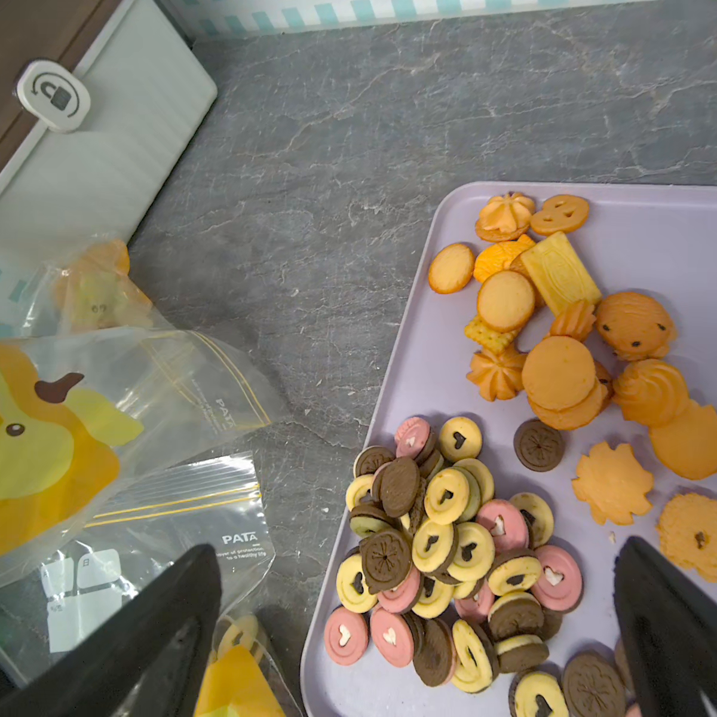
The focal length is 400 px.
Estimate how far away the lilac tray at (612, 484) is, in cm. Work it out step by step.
Actual span: about 28.6 cm
Edge pixels: (609, 649), (620, 185)
Apparent span = sqrt((620 - 609)^2 + (649 - 185)^2) = 464 px
Depth = focal length * actual span / apparent span = 400 * 28.6 / 464 = 24.7 cm
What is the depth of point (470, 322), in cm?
31.6
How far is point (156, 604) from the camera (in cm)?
7.6
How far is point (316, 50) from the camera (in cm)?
51.2
